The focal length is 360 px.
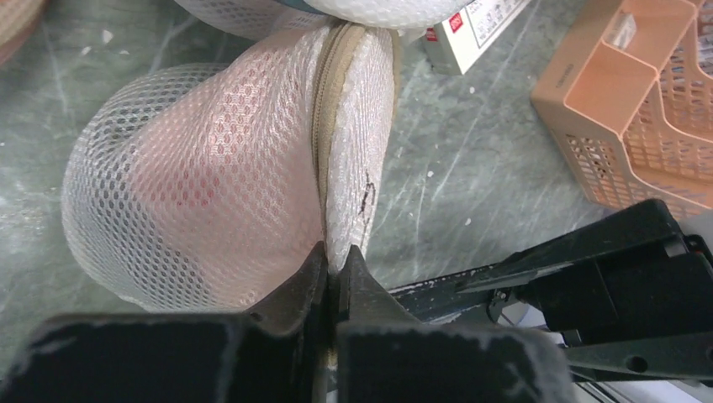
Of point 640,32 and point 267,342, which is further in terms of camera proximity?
point 640,32

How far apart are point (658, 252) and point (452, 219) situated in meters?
0.23

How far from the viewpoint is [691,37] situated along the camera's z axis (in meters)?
0.42

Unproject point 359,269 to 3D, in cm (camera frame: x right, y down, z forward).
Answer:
(0.1, 1.9, 10.6)

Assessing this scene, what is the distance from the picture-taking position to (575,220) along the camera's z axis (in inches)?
24.84

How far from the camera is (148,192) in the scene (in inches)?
5.58

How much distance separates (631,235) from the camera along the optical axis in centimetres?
20.2

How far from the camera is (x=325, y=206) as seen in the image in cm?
12.2

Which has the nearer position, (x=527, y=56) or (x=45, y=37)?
(x=45, y=37)

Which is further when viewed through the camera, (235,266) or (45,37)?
(45,37)

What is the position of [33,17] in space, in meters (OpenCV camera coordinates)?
(-0.137, -0.079, 0.153)

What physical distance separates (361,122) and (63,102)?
172 millimetres

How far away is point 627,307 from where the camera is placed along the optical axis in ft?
0.70

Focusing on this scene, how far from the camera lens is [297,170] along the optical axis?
0.424 feet

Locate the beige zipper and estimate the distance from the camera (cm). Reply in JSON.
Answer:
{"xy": [323, 109], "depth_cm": 12.2}

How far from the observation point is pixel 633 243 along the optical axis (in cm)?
20.0

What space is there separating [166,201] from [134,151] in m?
0.03

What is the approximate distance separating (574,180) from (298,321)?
62.6cm
